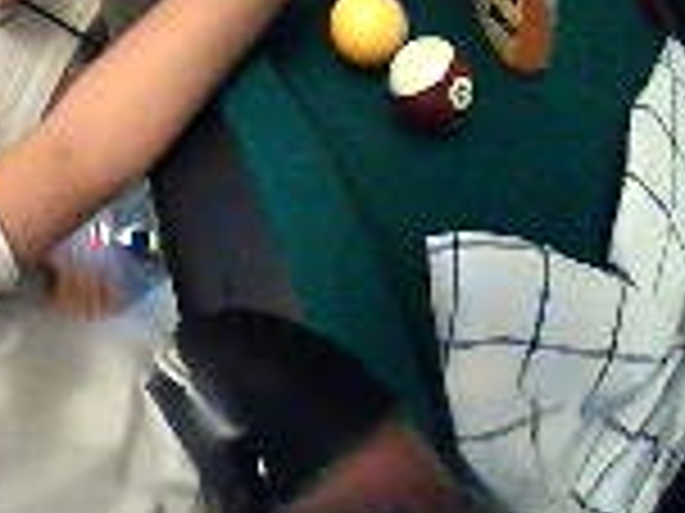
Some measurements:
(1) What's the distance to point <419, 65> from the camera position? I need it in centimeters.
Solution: 21.3 centimeters.
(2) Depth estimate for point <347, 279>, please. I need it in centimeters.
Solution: 22.5 centimeters.
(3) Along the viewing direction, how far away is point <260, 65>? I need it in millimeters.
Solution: 265 millimeters.
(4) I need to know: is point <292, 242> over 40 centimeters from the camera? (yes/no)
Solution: No.
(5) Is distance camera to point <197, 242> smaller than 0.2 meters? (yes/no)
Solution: No.
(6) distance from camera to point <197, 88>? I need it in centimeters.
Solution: 22.8 centimeters.
